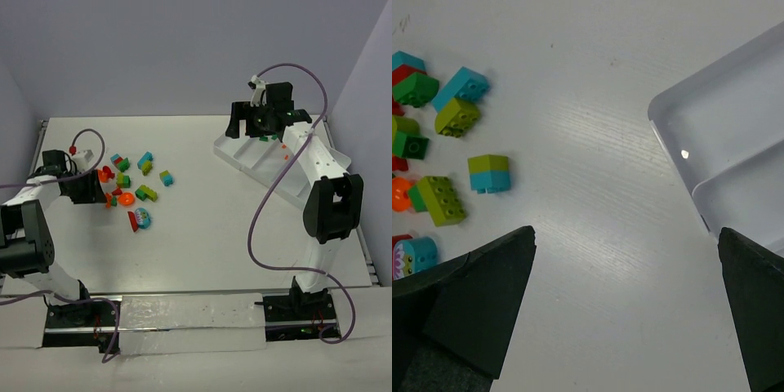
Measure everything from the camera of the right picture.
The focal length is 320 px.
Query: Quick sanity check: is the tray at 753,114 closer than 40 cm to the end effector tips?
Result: Yes.
